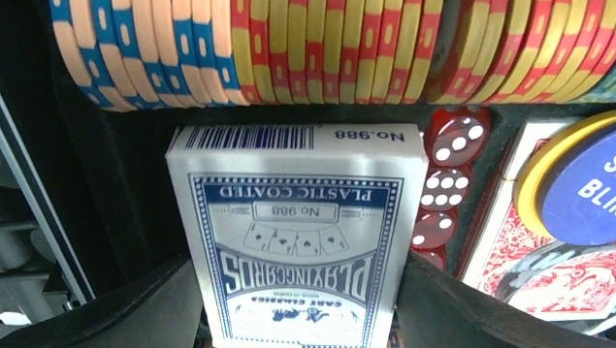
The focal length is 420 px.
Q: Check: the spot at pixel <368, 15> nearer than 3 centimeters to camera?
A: no
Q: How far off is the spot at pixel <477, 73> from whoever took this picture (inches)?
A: 3.4 inches
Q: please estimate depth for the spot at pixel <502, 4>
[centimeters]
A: 7.9 centimeters
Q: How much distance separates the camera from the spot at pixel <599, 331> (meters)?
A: 0.175 meters
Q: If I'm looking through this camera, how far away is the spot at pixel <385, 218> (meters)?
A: 0.114 meters
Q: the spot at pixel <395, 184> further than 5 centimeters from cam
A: yes
